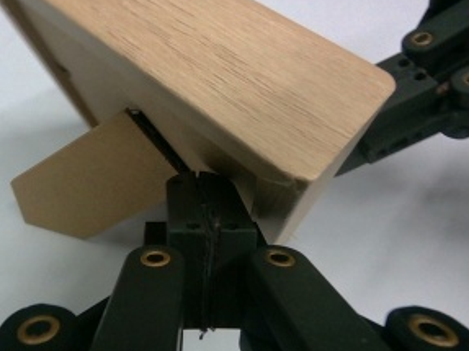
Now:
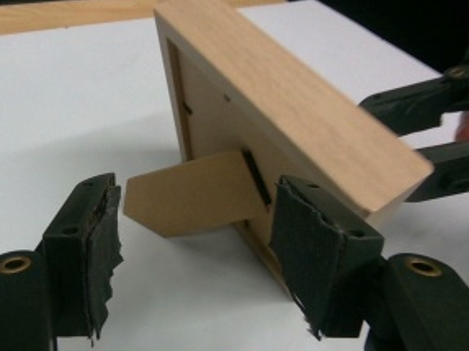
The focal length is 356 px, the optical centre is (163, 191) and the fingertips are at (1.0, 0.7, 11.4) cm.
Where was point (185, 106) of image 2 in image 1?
[59, 67]
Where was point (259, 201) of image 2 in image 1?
[172, 174]
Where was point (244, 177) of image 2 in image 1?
[144, 147]
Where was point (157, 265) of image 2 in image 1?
[77, 274]
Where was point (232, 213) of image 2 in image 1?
[147, 195]
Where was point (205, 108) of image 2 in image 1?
[77, 65]
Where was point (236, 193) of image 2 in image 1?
[142, 170]
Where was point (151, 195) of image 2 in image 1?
[45, 194]
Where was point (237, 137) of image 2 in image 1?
[123, 95]
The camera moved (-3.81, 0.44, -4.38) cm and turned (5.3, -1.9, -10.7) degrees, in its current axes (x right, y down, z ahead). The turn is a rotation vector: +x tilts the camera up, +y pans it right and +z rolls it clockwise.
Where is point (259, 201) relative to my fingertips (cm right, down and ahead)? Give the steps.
Match in image 1: (172, 174)
Lens distortion: small
With the camera's turn undone = (172, 174) rotated by (-5.3, 1.9, 10.7) degrees = (184, 210)
Parallax in x = 184 - 259 = -75 px
Pixels from centre = 184 - 163 = 21 px
Depth = (focal length * move right - pixels from centre * move ahead) / parallax = (356 * (-3.81) - 21 * (-4.38)) / (-75) = (-1356.36 - (-91.98)) / (-75) = -1264.38 / (-75) = 16.9 cm
Right of the camera = (x - centre x) * depth / focal length = (259 - 163) * 16.9 / 356 = 4.6 cm
Down from the camera = (y - centre y) * depth / focal length = (201 - 191) * 16.9 / 356 = 0.5 cm
From the fingertips = (right, down, depth) - fingertips = (4.6, 0.5, 16.9) - (1.0, 0.7, 11.4) = (3.6, -0.2, 5.5) cm
Between the fingers? no
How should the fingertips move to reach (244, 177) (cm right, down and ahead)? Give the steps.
Match in image 1: (144, 147)
Lens distortion: small
With the camera's turn undone = (144, 147) rotated by (-5.3, 1.9, 10.7) degrees = (161, 178)
Parallax in x = 161 - 244 = -83 px
Pixels from centre = 161 - 163 = -2 px
Depth = (focal length * move right - pixels from centre * move ahead) / parallax = (356 * (-3.81) - (-2) * (-4.38)) / (-83) = (-1356.36 - 8.76) / (-83) = -1365.12 / (-83) = 16.4 cm
Right of the camera = (x - centre x) * depth / focal length = (244 - 163) * 16.4 / 356 = 3.7 cm
Down from the camera = (y - centre y) * depth / focal length = (177 - 191) * 16.4 / 356 = -0.6 cm
From the fingertips = (right, down, depth) - fingertips = (3.7, -0.6, 16.4) - (1.0, 0.7, 11.4) = (2.7, -1.3, 5.0) cm
Between the fingers? no
